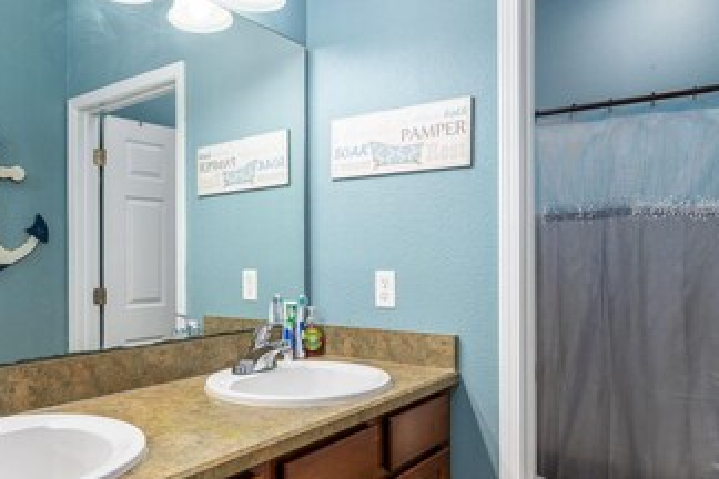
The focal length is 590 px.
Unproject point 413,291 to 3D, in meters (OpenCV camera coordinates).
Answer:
(0.16, 0.16, 1.76)

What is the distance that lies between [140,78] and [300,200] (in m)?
0.63

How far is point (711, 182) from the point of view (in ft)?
6.89

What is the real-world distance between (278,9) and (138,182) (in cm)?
75

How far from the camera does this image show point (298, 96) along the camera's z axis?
2010 millimetres

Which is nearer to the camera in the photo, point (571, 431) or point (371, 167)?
point (371, 167)

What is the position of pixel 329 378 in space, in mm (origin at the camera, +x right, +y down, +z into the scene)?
(-90, 405, 1684)

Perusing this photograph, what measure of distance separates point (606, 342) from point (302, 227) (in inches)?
50.4

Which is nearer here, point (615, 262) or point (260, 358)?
point (260, 358)

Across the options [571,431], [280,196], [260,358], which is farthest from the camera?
[571,431]

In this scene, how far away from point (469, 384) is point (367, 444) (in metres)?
0.45

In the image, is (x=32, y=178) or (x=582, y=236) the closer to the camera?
(x=32, y=178)

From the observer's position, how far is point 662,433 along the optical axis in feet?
7.09

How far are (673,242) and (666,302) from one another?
0.73 feet

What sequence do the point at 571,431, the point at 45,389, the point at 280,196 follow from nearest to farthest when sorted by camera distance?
the point at 45,389, the point at 280,196, the point at 571,431

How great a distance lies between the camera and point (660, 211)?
2191mm

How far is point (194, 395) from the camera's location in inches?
55.5

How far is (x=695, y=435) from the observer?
209cm

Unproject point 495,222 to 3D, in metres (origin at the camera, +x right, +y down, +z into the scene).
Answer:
(0.37, -0.04, 1.62)

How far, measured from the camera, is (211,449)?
1007 millimetres

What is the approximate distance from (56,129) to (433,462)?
1281 millimetres

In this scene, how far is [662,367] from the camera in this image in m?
2.18

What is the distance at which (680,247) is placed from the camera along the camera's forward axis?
215 centimetres
